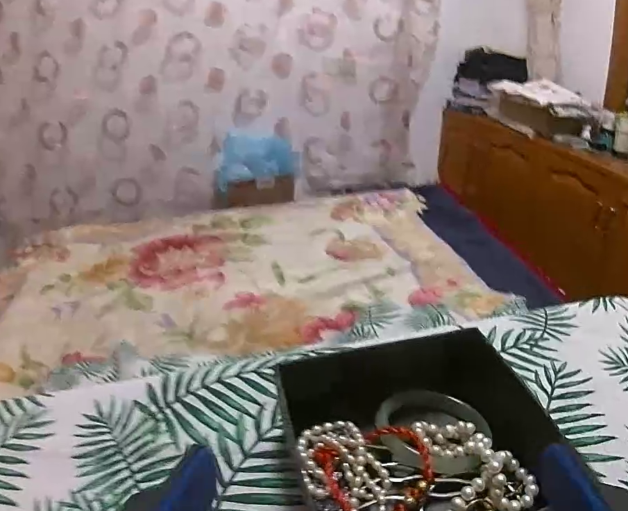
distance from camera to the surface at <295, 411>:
0.8 feet
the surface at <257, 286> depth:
3.2 feet
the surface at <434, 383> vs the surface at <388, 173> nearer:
The surface at <434, 383>
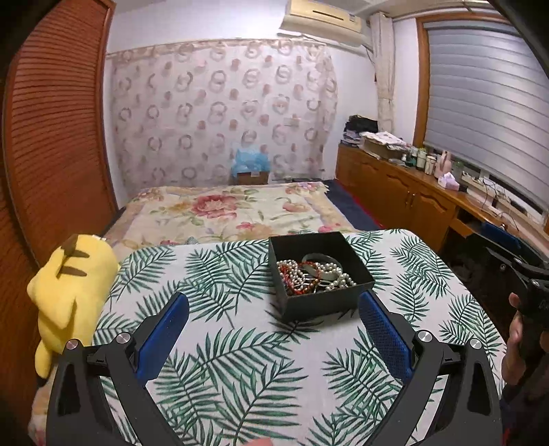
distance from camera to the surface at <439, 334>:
0.8 feet
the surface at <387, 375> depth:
0.6 feet
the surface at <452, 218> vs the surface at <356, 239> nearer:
The surface at <356, 239>
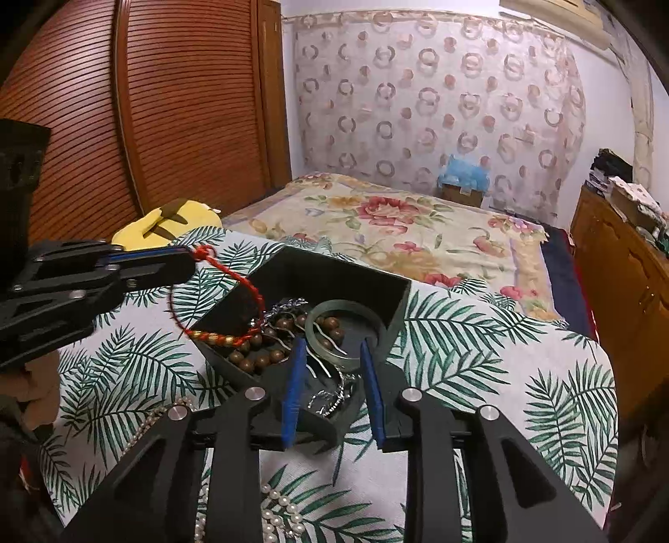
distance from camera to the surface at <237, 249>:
1.2 feet
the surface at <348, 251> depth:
2.8 feet
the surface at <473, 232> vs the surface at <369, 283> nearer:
The surface at <369, 283>
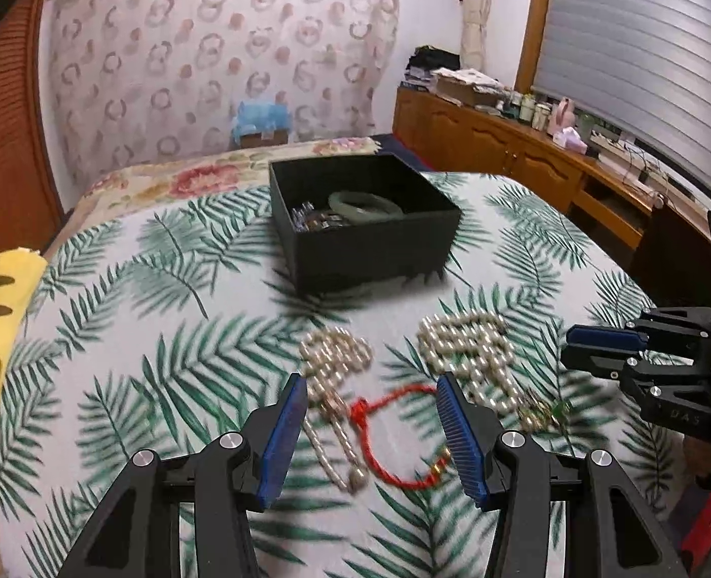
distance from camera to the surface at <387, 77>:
6.2 feet
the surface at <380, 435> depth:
0.5 feet
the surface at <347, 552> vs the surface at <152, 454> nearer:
The surface at <152, 454>
